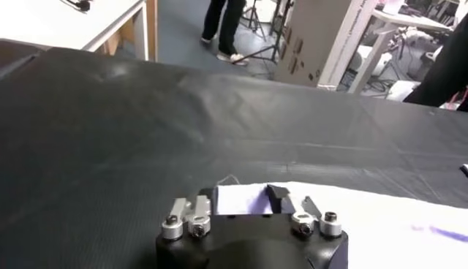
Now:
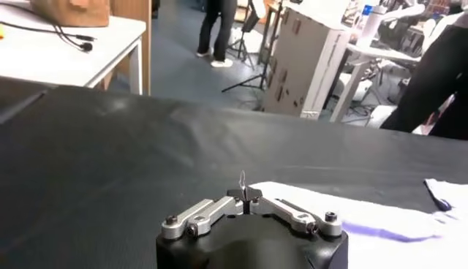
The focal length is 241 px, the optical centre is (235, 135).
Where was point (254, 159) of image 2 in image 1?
[273, 136]
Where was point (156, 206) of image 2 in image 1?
[161, 189]
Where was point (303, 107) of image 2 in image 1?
[319, 80]
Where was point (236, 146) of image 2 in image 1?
[253, 120]
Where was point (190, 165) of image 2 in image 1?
[200, 141]
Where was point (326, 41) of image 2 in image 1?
[351, 5]
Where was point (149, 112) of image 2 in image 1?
[154, 80]
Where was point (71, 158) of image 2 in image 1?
[63, 130]
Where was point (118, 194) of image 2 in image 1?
[116, 173]
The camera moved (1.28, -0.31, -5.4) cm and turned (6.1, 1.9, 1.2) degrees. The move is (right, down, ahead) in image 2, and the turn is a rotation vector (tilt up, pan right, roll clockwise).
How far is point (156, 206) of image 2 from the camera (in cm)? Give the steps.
Same point in image 1: (161, 189)
Lens distortion: small
With the camera's turn undone = (161, 189) rotated by (-6.1, -1.9, -1.2) degrees = (151, 219)
Parallax in y = 219 - 206 = 13 px
Pixels from centre = 219 - 135 = 84 px
Depth = (focal length × move down - pixels from centre × move ahead) / parallax = (241 × (-0.31) - 84 × (-5.4)) / 13 = (-74.71 - (-453.6)) / 13 = 378.89 / 13 = 29.1 cm
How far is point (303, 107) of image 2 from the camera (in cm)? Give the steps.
Same point in image 1: (319, 80)
Lens distortion: small
With the camera's turn undone = (319, 80) rotated by (-6.1, -1.9, -1.2) degrees = (308, 105)
Parallax in x = 308 - 303 = 5 px, too small to triangulate
Depth ≈ 132.0 cm
